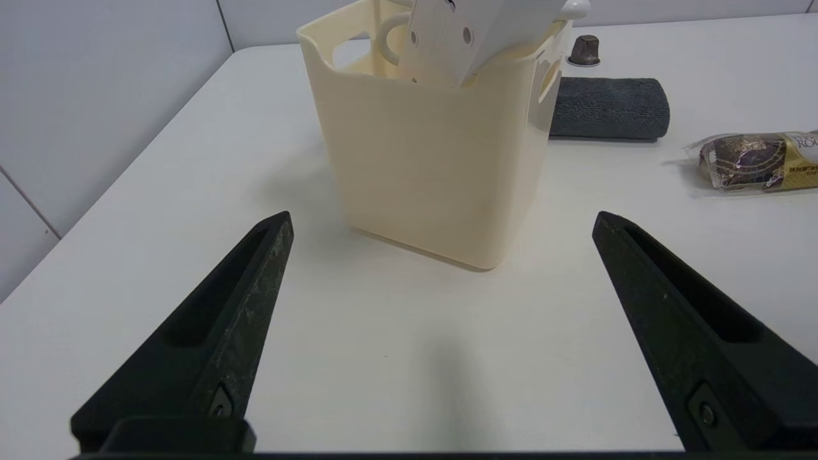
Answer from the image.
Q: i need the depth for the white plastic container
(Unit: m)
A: approx. 0.220 m
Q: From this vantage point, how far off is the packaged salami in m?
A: approx. 0.268 m
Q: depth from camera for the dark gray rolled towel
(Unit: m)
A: approx. 0.325 m
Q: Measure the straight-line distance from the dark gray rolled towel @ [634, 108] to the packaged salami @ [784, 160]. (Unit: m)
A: approx. 0.102 m
